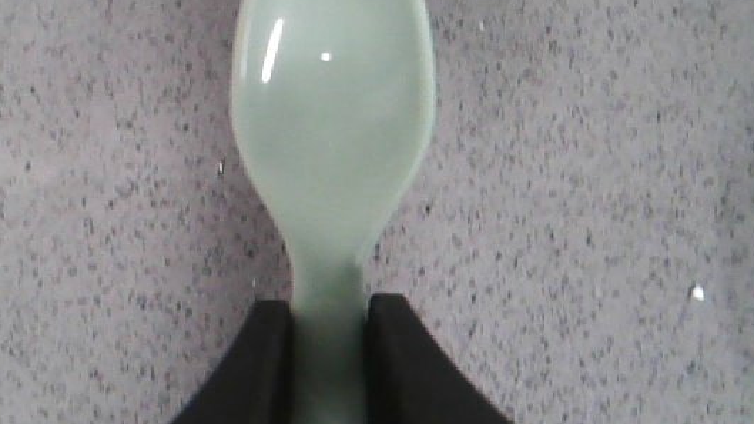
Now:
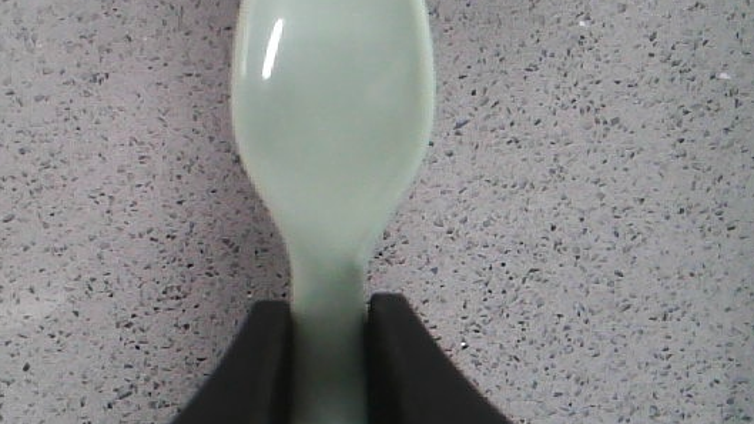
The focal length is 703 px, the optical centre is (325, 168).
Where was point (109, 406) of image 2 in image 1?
[110, 202]
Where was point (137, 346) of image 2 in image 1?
[137, 144]
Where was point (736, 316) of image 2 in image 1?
[729, 113]
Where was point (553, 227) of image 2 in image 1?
[548, 27]
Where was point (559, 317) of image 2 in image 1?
[554, 115]
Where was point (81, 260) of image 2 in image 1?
[82, 60]
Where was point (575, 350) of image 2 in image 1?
[569, 147]
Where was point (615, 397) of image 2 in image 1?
[608, 192]
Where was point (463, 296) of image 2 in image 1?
[459, 95]
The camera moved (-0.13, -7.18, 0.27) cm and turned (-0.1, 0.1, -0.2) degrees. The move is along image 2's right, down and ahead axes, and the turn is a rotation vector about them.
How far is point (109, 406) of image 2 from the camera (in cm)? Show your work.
Match in image 1: (110, 202)
Lens distortion: small
With the camera's turn undone = (110, 202) rotated by (0.1, -0.1, 0.2) degrees = (109, 200)
Parallax in y = 200 − 406 = -206 px
Pixels from centre = 200 − 168 = 32 px
Depth = (focal length × move down − pixels from centre × move ahead) ÷ parallax = (703 × (-7.18) − 32 × 0.27) ÷ (-206) = (-5047.54 − 8.64) ÷ (-206) = -5056.18 ÷ (-206) = 24.5 cm
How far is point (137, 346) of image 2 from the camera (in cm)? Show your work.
Match in image 1: (137, 144)
Lens distortion: small
With the camera's turn undone = (137, 144) rotated by (0.1, -0.1, 0.2) degrees = (136, 142)
Parallax in y = 142 − 346 = -204 px
Pixels from centre = 142 − 168 = -26 px
Depth = (focal length × move down − pixels from centre × move ahead) ÷ parallax = (703 × (-7.18) − (-26) × 0.27) ÷ (-204) = (-5047.54 − (-7.02)) ÷ (-204) = -5040.52 ÷ (-204) = 24.7 cm
